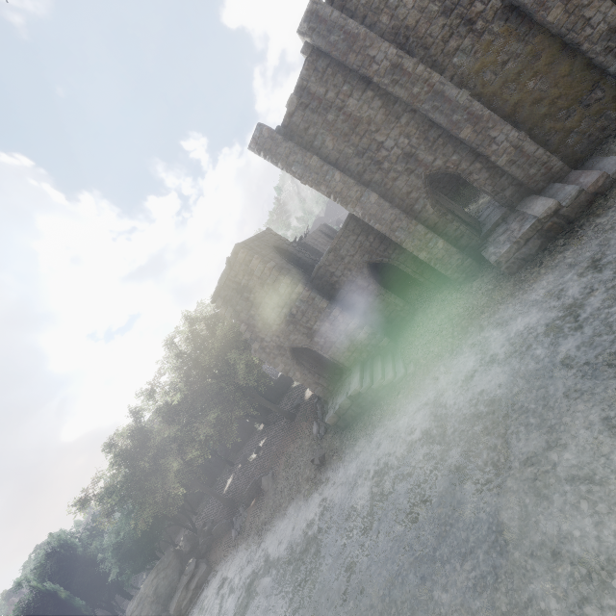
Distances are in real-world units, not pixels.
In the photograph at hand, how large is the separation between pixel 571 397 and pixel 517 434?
73.0 inches

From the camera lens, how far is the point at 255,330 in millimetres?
19312

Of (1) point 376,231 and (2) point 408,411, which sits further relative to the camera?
(1) point 376,231

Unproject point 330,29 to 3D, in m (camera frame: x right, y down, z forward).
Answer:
(0.92, -11.28, 12.47)

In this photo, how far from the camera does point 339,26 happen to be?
40.6 feet

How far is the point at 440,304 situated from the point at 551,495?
32.6 feet

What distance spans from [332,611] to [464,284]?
1509cm

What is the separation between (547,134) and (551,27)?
3.54m

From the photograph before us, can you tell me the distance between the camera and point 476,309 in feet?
45.8

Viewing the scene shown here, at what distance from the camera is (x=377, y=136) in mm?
14031

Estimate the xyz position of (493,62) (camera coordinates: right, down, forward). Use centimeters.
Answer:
(728, -967, 1211)

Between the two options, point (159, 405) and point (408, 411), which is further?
point (159, 405)

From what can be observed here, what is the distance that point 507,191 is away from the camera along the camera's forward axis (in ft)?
45.4

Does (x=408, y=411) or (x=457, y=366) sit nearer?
(x=457, y=366)

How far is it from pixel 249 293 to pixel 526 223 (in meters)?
13.9

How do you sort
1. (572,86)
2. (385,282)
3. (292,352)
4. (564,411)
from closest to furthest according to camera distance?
(564,411) → (572,86) → (292,352) → (385,282)

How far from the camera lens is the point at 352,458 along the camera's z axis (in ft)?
52.9

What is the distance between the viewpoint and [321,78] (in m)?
13.6

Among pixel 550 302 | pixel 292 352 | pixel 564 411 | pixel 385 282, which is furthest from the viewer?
pixel 385 282

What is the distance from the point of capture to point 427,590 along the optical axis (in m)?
9.11

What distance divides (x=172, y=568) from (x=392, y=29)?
3977 cm

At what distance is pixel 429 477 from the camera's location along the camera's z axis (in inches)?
450

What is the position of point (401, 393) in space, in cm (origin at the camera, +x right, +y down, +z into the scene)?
(472, 428, 1548)
